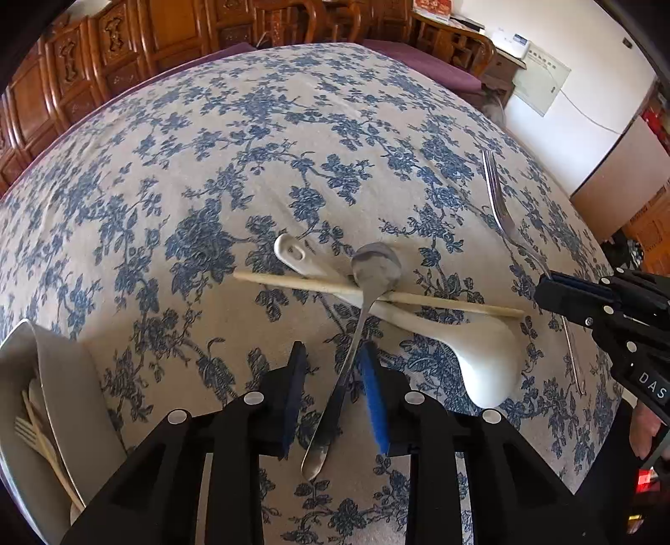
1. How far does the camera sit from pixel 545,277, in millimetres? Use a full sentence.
The depth of pixel 545,277 is 115mm.
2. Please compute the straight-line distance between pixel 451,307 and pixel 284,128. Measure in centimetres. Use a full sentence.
Pixel 451,307 and pixel 284,128 sit about 20.9cm from each other.
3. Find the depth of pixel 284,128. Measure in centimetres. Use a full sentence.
The range from the camera to pixel 284,128 is 20.7cm.
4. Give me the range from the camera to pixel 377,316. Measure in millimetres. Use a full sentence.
The camera sees pixel 377,316 at a depth of 141mm.
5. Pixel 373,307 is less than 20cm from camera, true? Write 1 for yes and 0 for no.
1
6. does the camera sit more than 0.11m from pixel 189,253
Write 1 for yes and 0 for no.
1
